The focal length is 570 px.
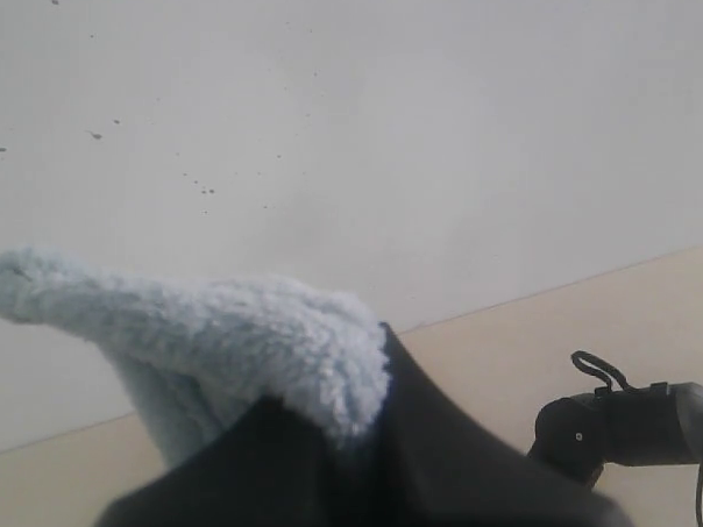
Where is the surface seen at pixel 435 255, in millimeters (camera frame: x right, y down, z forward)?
(128, -13, 868)

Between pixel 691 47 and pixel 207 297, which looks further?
pixel 691 47

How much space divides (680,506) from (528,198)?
435mm

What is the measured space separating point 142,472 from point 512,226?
625 millimetres

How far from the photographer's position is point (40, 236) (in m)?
0.655

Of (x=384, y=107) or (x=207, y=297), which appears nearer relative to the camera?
(x=207, y=297)

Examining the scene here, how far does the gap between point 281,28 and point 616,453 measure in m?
0.534

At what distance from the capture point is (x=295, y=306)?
11.0 centimetres

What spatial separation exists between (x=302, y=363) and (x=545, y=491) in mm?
47

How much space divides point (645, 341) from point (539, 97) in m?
0.400

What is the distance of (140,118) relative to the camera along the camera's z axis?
62.4cm

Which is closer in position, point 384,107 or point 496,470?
point 496,470

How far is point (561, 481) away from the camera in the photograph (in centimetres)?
6.3

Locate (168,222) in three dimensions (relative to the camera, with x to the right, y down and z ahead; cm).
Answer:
(-22.4, -5.0, 69.9)

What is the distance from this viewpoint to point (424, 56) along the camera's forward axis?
2.268ft

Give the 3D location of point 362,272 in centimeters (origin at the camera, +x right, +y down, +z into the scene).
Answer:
(1.6, 1.4, 84.0)

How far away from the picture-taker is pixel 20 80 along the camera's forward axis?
1.860 feet

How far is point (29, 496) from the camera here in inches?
28.83

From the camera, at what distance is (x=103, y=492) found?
28.70 inches

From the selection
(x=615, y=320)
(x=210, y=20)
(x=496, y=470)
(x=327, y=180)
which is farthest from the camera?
(x=615, y=320)

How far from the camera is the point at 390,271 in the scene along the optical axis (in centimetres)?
85.7

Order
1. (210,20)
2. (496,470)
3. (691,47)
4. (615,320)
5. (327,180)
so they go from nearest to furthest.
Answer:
(496,470) → (210,20) → (327,180) → (691,47) → (615,320)

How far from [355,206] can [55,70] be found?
0.383 meters
